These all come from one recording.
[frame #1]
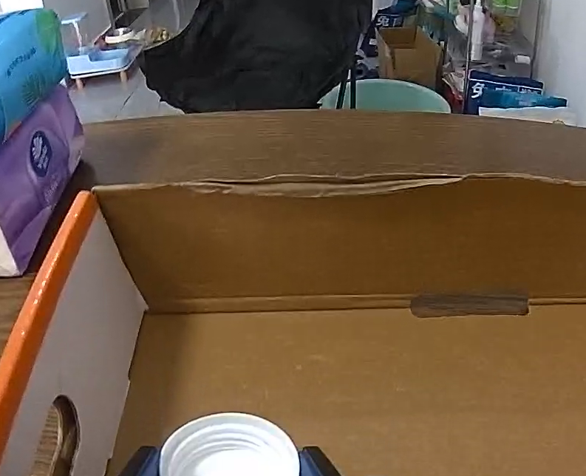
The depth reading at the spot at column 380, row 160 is 13.9 inches.
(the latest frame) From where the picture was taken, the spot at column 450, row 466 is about 7.3 inches away.
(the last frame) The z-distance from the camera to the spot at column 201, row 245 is 8.9 inches.
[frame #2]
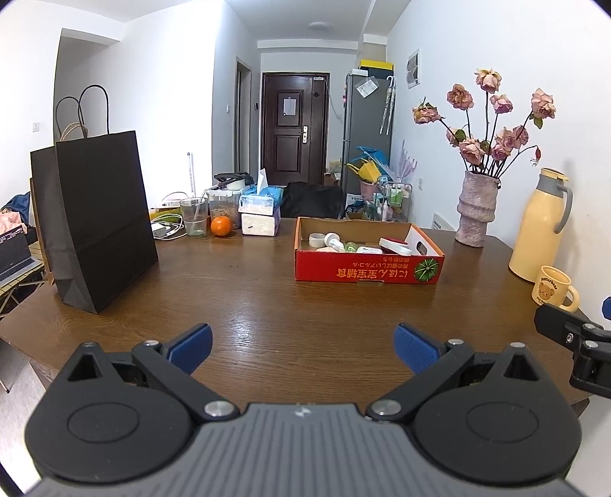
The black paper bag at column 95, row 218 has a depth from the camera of 16.9 inches.
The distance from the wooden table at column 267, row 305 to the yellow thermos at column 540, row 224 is 28.1 inches.
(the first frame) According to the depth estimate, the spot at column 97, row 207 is 8.2 inches from the camera.
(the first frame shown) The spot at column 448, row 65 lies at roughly 75.5 inches from the camera.
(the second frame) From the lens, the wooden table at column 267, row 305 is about 20.4 inches away.
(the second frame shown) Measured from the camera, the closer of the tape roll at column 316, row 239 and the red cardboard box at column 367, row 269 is the red cardboard box.
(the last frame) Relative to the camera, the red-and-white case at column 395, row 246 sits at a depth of 23.5 inches.
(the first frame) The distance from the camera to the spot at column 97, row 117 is 86.3 inches.
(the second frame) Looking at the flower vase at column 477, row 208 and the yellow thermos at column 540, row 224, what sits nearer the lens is the yellow thermos.
